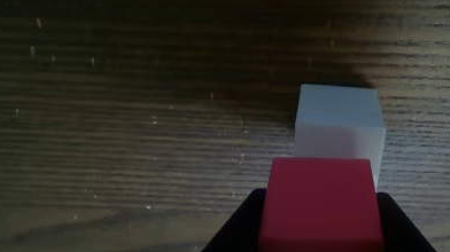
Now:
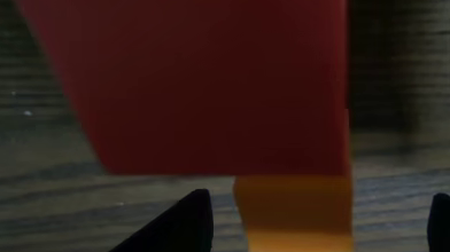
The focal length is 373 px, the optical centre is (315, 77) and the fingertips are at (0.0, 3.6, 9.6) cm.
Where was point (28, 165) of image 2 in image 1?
[133, 244]
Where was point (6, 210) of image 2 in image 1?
out of view
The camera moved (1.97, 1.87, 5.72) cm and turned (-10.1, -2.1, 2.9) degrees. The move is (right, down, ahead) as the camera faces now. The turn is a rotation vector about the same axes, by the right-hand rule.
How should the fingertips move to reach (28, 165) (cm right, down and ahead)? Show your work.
Same point in image 1: (133, 244)
Lens distortion: small
Without the rotation = (133, 244) rotated by (10.1, 2.1, -2.9) degrees = (166, 176)
Disparity in x = 166 - 28 = 138 px
Pixels from centre = 166 - 315 = -149 px
Depth = (focal length * move right - pixels from centre * move ahead) / disparity = (373 * 1.97 - (-149) * 5.72) / 138 = (734.81 - (-852.28)) / 138 = 1587.09 / 138 = 11.5 cm
Right of the camera ≈ -9.0 cm
Down from the camera ≈ 2.8 cm
Offset = (right, down, depth) - fingertips = (-9.0, 2.8, 11.5) - (0.0, 3.6, 9.6) = (-9.0, -0.8, 1.9) cm
Between the fingers? no
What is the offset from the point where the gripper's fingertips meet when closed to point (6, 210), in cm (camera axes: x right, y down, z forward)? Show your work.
Same point in image 1: out of view, so can't triangulate
Depth by eye ≈ 12.5 cm
Right of the camera ≈ -10.5 cm
Down from the camera ≈ 4.5 cm
Offset = (right, down, depth) - fingertips = (-10.5, 4.5, 12.5) - (0.0, 3.6, 9.6) = (-10.5, 0.9, 2.9) cm
Between the fingers? no
